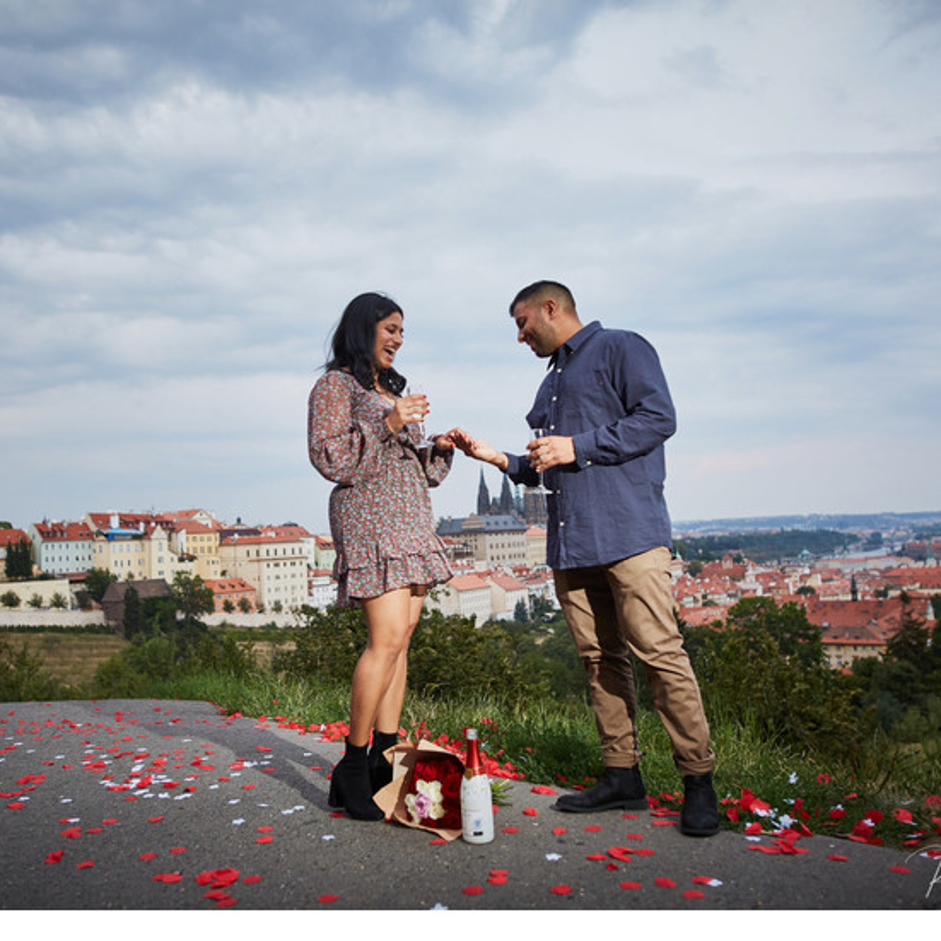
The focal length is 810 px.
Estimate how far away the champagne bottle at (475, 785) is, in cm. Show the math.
Endpoints: (473, 728), (478, 844)
True span ≈ 35.4 cm
Span in the image = sqrt((478 - 473)^2 + (844 - 728)^2) = 116 px
Distance from the camera = focal length * true span / span in the image = 810 * 35.4 / 116 = 247.2 cm
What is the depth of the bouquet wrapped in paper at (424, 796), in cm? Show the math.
Endpoints: (422, 739), (423, 830)
True span ≈ 29.4 cm
Span in the image = sqrt((423 - 422)^2 + (830 - 739)^2) = 91 px
Distance from the camera = focal length * true span / span in the image = 810 * 29.4 / 91 = 261.7 cm
